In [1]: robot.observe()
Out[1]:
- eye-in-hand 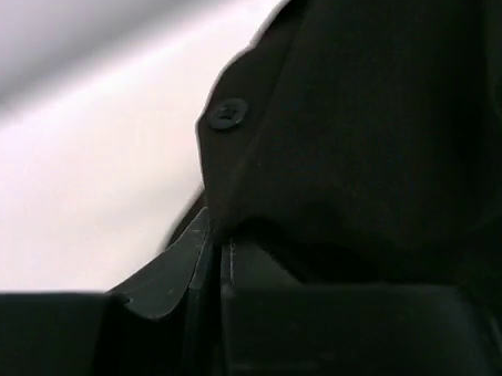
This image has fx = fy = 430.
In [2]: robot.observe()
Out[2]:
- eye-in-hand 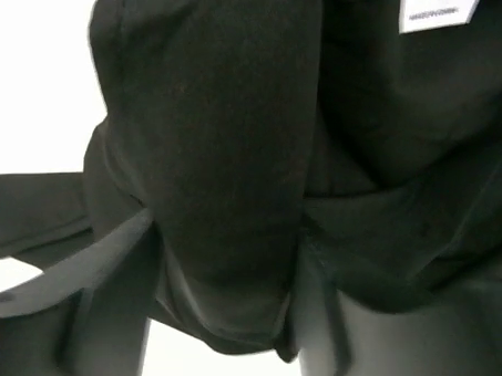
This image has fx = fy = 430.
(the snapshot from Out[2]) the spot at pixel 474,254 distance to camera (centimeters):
21.1
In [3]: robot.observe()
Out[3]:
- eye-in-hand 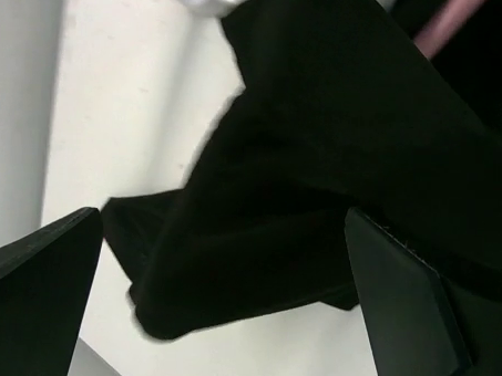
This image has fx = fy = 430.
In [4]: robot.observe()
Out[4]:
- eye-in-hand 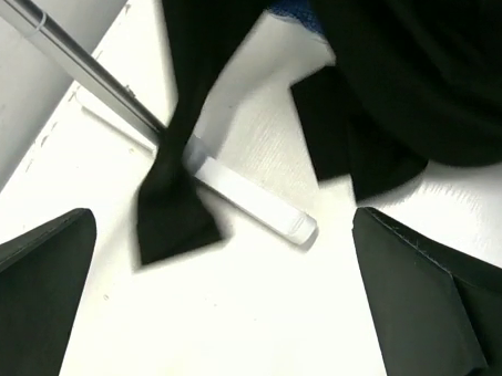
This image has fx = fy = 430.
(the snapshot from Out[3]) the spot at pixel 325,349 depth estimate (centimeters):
38.8
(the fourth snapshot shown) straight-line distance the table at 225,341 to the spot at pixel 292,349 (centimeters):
6.9
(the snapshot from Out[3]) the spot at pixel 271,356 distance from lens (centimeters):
42.3
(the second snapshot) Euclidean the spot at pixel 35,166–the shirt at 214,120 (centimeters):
27.1
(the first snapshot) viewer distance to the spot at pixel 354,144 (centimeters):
12.1
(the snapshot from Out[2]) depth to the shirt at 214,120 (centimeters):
8.6
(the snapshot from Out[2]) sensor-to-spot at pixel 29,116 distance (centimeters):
31.3
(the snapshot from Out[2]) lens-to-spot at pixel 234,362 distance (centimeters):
28.2
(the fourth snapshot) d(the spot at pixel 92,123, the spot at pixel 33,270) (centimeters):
51.0
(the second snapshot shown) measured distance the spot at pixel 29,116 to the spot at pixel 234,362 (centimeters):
22.8
